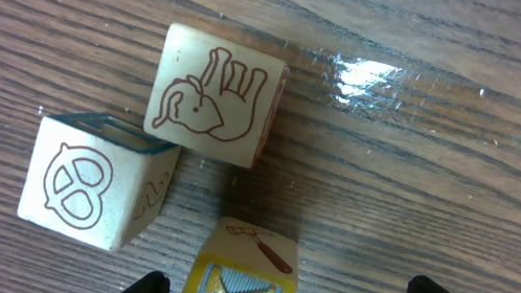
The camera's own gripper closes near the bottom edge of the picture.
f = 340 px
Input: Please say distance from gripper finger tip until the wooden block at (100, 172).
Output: around 6.2 cm
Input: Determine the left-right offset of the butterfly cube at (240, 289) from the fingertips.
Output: 1.6 cm to the left
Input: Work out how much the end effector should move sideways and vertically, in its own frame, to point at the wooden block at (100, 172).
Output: 5.2 cm to the left; 3.2 cm up
